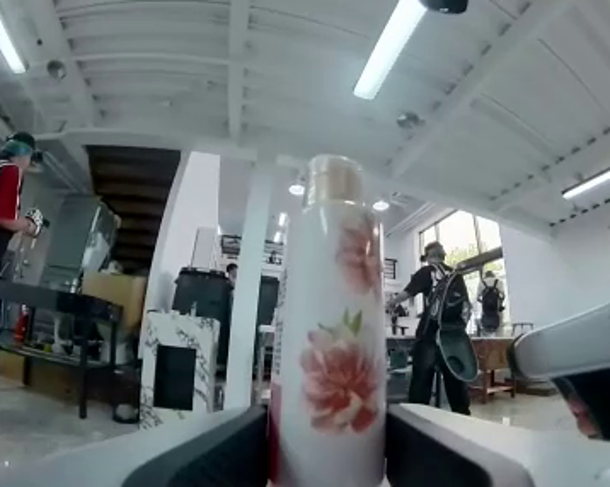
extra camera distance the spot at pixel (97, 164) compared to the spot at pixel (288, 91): 59 centimeters
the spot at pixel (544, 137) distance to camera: 219 centimeters
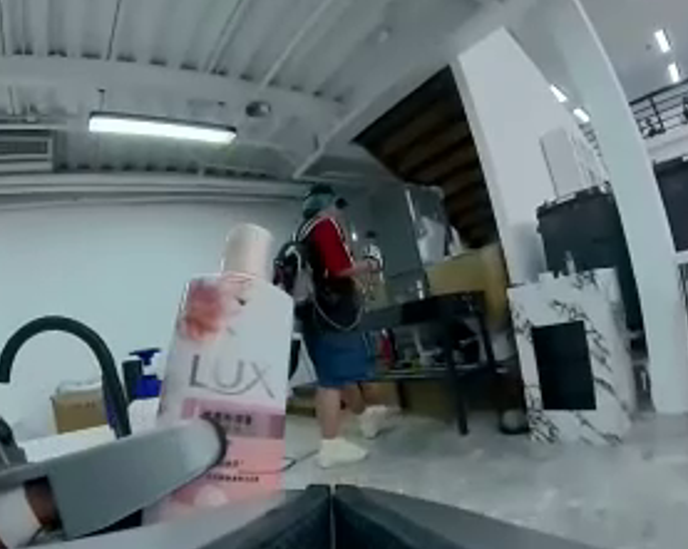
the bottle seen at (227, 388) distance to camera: 17 centimeters
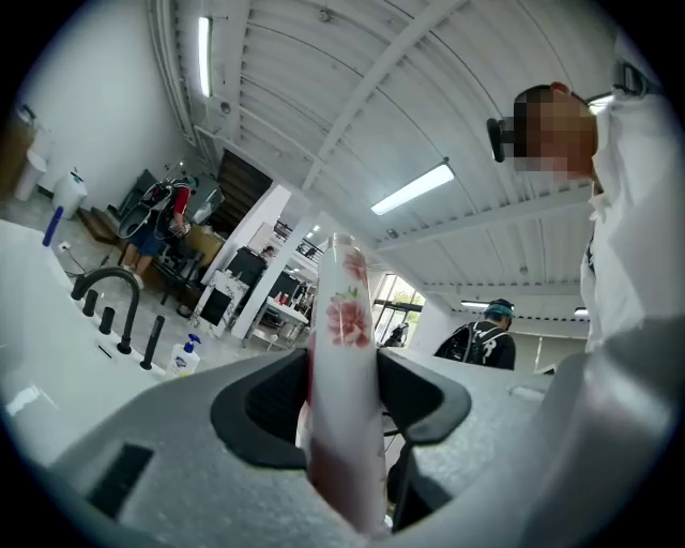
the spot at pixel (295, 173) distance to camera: 268 centimeters
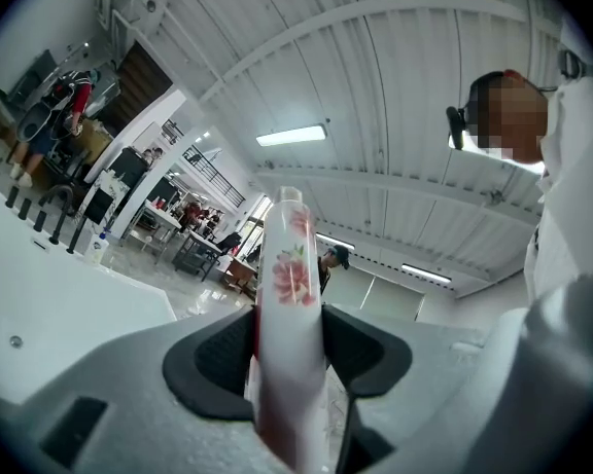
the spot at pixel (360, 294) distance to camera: 491 centimeters
